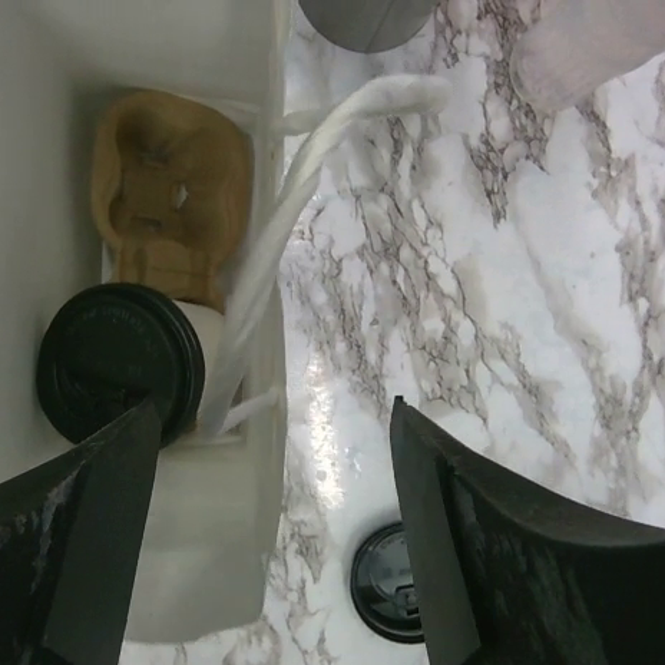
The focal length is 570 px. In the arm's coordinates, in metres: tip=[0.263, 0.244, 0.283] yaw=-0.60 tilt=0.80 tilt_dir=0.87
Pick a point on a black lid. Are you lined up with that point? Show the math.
Black lid: at (383, 591)
Spot straight below the gripper: (250, 348)
Gap right in the picture: about 0.100 m
Gap up in the picture: about -0.191 m
Picture right, in the arm's axes = (cos(yaw), sin(yaw)) = (cos(-0.60), sin(-0.60)) = (0.825, -0.565)
Picture up, in the arm's axes = (-sin(yaw), cos(yaw)) = (0.565, 0.825)
Move = gap right * picture right + gap up * picture up = 0.100 * (0.825, -0.565) + (-0.191) * (0.565, 0.825) = (-0.025, -0.214) m
Goal = tip + move = (0.263, 0.244) + (-0.025, -0.214) = (0.238, 0.030) m
Distance to move = sqrt((-0.025)^2 + (-0.214)^2) = 0.215 m
Lined up (within 0.02 m)? 0.215 >= 0.02, so no
